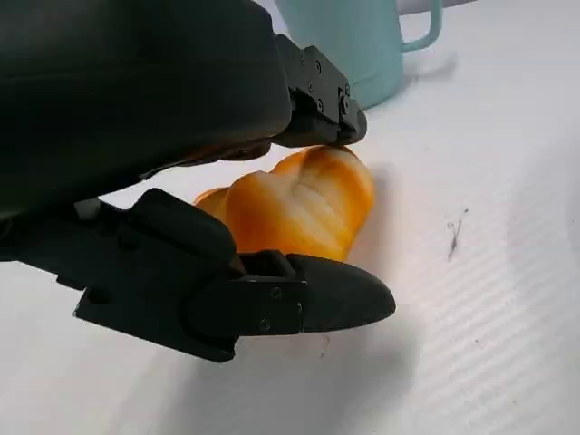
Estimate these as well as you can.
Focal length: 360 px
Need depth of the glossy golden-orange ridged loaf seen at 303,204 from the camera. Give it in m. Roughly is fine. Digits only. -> 0.14
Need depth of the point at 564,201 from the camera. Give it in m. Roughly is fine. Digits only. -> 0.15
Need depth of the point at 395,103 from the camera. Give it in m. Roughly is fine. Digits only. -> 0.27
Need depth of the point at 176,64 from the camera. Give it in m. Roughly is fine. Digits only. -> 0.06
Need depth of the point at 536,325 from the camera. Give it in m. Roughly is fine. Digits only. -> 0.12
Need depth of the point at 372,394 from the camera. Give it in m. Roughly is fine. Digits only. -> 0.12
